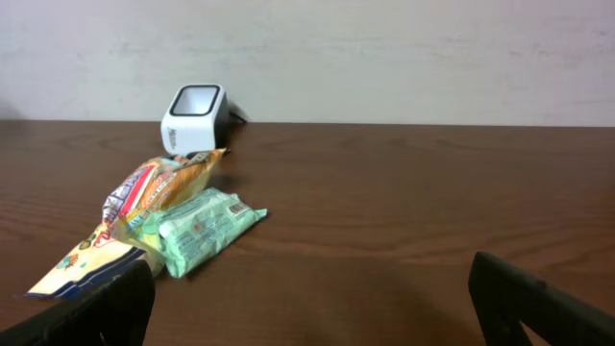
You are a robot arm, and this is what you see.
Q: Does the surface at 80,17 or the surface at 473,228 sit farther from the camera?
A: The more distant is the surface at 80,17.
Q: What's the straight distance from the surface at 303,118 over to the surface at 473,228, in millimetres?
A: Roughly 370mm.
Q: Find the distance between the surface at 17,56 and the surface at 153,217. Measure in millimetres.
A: Around 575mm.
